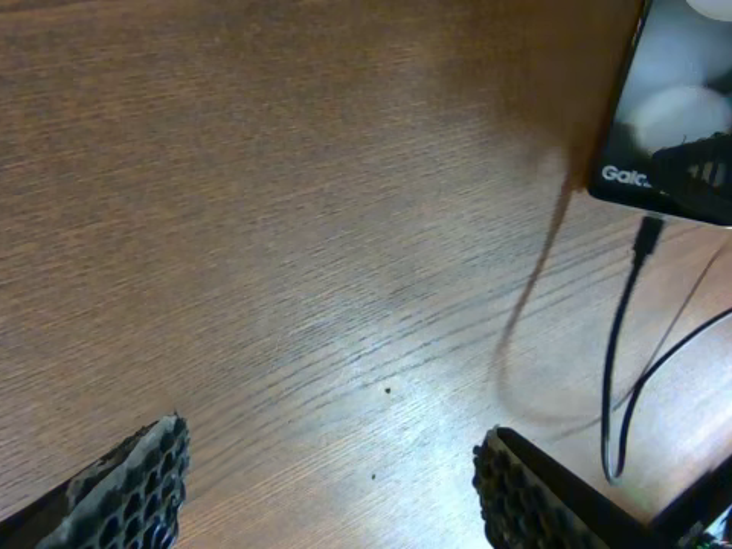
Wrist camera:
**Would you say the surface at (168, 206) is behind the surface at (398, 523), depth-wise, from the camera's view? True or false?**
false

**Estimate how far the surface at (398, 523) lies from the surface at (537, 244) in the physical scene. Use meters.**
0.169 m

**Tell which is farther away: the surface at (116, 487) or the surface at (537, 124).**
the surface at (537, 124)

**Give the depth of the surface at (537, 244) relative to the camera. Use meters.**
0.261 m

